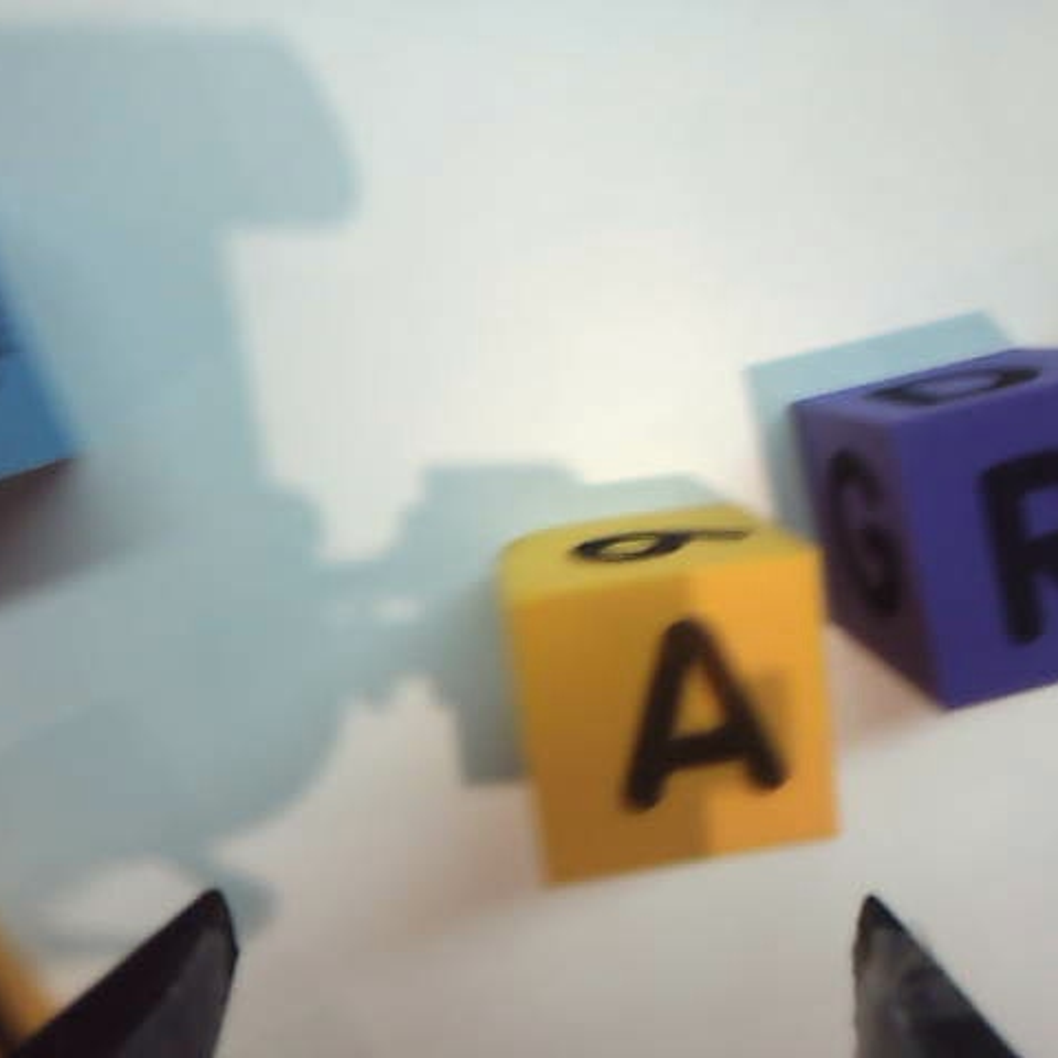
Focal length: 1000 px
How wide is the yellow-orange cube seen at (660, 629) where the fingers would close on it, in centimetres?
4.8 centimetres
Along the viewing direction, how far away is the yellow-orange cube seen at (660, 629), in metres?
0.152 metres
